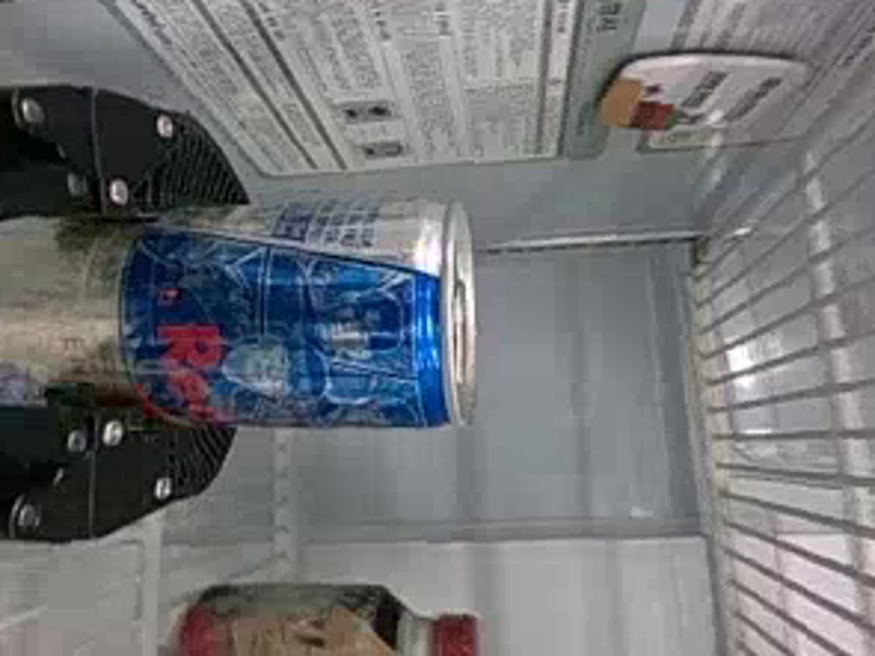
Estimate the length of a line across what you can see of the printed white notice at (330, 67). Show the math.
Physical size ≈ 13.8 cm
Edge pixels: (177, 77), (568, 53)
Apparent size = √((568 − 177)² + (77 − 53)²) = 392 px
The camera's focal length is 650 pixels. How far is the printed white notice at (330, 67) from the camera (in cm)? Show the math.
Distance = focal length × physical size ÷ apparent size = 650 × 13.8 ÷ 392 = 22.9 cm
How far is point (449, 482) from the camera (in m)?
0.44
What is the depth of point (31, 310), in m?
0.14
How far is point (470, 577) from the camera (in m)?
0.41
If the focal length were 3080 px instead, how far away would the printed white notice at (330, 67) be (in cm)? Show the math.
Distance = focal length × physical size ÷ apparent size = 3080 × 13.8 ÷ 392 = 108.4 cm
